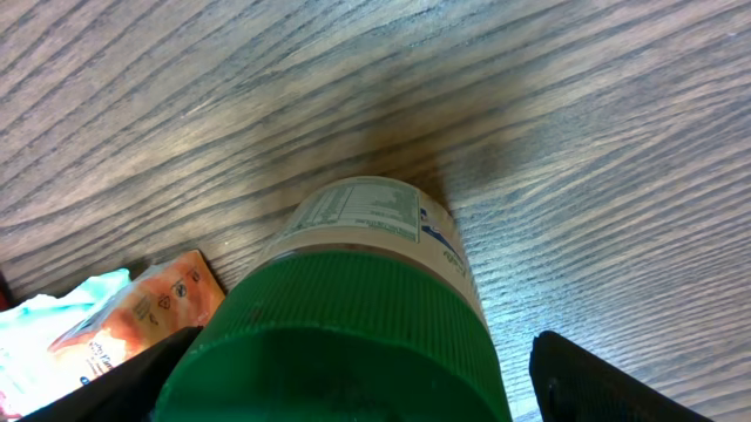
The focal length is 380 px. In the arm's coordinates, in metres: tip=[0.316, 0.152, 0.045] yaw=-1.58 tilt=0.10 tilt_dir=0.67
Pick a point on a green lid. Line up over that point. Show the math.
Green lid: pixel (343, 339)
Spot straight below the gripper: (381, 254)
Error right in the picture ≈ -0.002 m
Error up in the picture ≈ 0.025 m, ignoring height (the point only appears below the landing spot because of the viewpoint)
Picture right, in the arm's axes = (cos(yaw), sin(yaw)) = (cos(-1.58), sin(-1.58)) = (-0.009, -1.000)
Picture up, in the arm's axes = (-sin(yaw), cos(yaw)) = (1.000, -0.009)
Move = error right × picture right + error up × picture up = -0.002 × (-0.009, -1.000) + 0.025 × (1.000, -0.009) = (0.025, 0.002) m
Target = tip + move = (0.316, 0.152) + (0.025, 0.002) = (0.341, 0.154) m
Length of the move = √(0.025² + 0.002²) = 0.025 m
Lined up to begin with (within 0.02 m)? 0.025 ≥ 0.02, so no
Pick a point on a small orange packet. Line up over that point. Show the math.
Small orange packet: pixel (170, 299)
Spot straight below the gripper: (381, 254)
Error right in the picture ≈ -0.071 m
Error up in the picture ≈ -0.009 m
Picture right, in the arm's axes = (cos(yaw), sin(yaw)) = (cos(-1.58), sin(-1.58)) = (-0.009, -1.000)
Picture up, in the arm's axes = (-sin(yaw), cos(yaw)) = (1.000, -0.009)
Move = error right × picture right + error up × picture up = -0.071 × (-0.009, -1.000) + (-0.009) × (1.000, -0.009) = (-0.008, 0.071) m
Target = tip + move = (0.316, 0.152) + (-0.008, 0.071) = (0.308, 0.223) m
Length of the move = √((-0.008)² + 0.071²) = 0.071 m
Lined up to begin with (within 0.02 m)? 0.071 ≥ 0.02, so no
